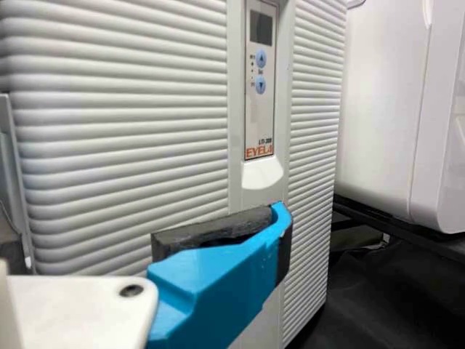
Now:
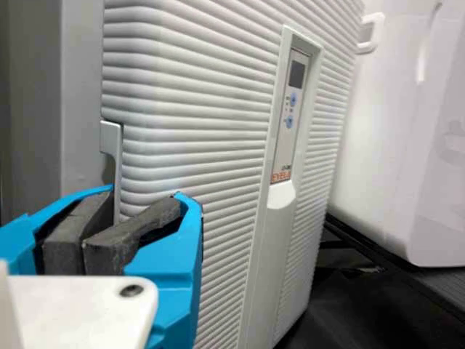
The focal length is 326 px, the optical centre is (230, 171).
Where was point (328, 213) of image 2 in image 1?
[334, 192]
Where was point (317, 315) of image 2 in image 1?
[337, 304]
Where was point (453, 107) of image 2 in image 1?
out of view
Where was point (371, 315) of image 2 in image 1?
[392, 295]
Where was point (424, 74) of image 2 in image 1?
[432, 15]
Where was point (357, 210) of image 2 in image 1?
[369, 183]
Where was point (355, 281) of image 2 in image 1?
[365, 260]
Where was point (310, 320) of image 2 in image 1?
[330, 311]
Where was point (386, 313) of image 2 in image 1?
[406, 289]
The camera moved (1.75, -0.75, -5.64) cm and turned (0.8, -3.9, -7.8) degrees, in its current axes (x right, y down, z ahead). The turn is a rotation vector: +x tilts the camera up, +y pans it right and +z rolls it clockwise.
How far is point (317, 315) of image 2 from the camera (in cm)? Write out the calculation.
Match in image 1: (337, 304)
Lens distortion: small
Corrected for the turn = (337, 304) rotated by (-0.8, 3.9, 7.8) degrees = (343, 328)
Disparity in x = 343 - 317 = 26 px
Pixels from centre = 343 - 230 = 113 px
Depth = (focal length * move right - pixels from centre * move ahead) / disparity = (326 * 1.75 - 113 * (-5.64)) / 26 = (570.5 - (-637.32)) / 26 = 1207.82 / 26 = 46.5 cm
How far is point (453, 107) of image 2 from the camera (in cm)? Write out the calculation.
Match in image 1: out of view, so can't triangulate
Depth by eye ~ 31.7 cm
